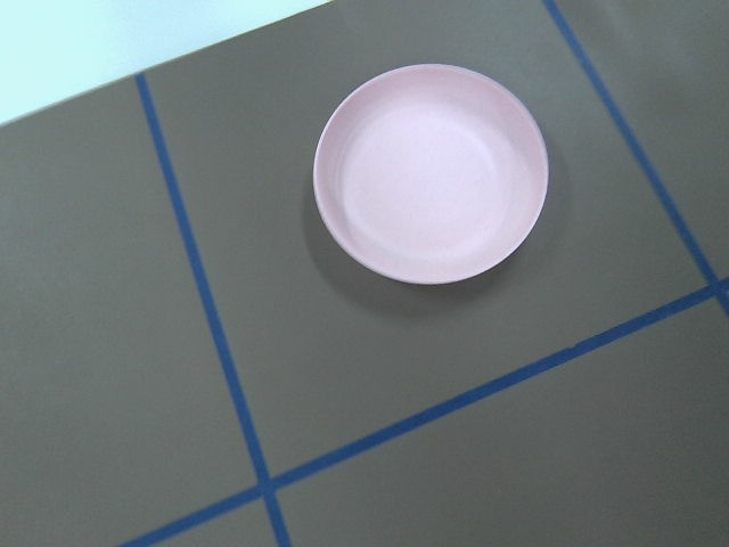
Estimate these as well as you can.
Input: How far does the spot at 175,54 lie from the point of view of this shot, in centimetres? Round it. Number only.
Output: 53
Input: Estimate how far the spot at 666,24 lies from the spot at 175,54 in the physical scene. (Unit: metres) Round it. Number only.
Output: 0.49
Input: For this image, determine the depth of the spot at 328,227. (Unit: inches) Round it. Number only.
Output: 18
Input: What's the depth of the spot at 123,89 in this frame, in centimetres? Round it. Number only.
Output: 52
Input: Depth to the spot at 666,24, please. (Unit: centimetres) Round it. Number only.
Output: 52
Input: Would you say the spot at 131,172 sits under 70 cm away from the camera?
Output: yes
